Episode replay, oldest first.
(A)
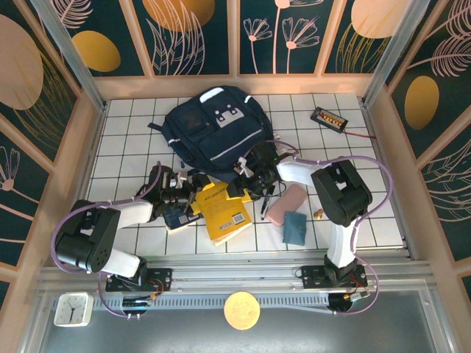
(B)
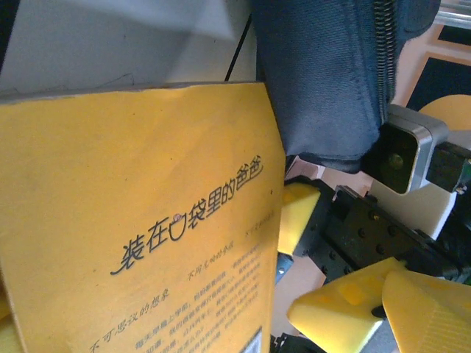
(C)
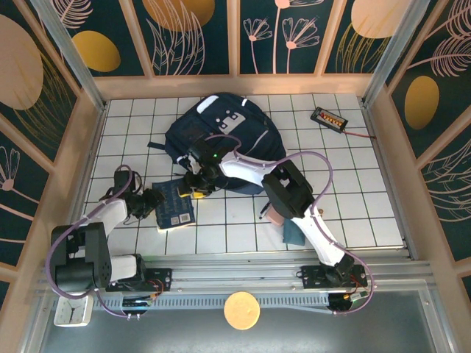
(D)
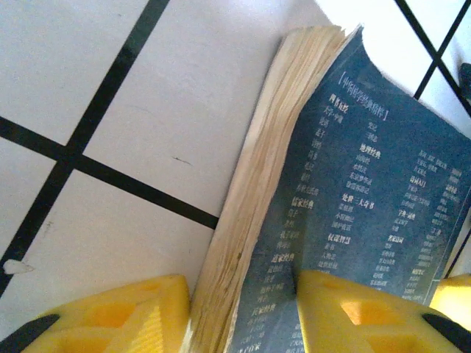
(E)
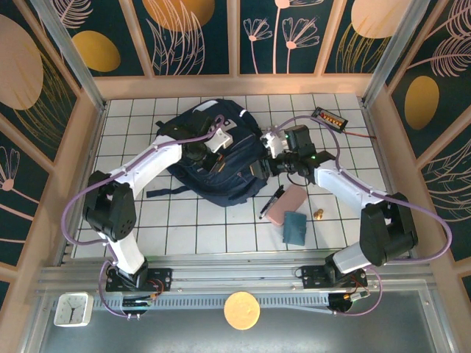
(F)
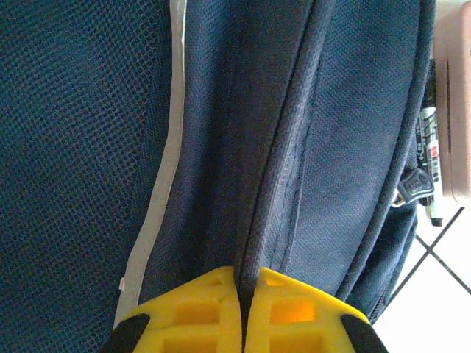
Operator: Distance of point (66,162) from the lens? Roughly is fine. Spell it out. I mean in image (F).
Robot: eleven centimetres
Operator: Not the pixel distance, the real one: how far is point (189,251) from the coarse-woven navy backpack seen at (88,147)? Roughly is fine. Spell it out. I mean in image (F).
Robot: five centimetres
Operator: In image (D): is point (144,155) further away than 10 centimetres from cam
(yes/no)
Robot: no
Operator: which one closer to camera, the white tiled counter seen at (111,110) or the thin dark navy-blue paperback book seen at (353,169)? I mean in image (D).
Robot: the white tiled counter
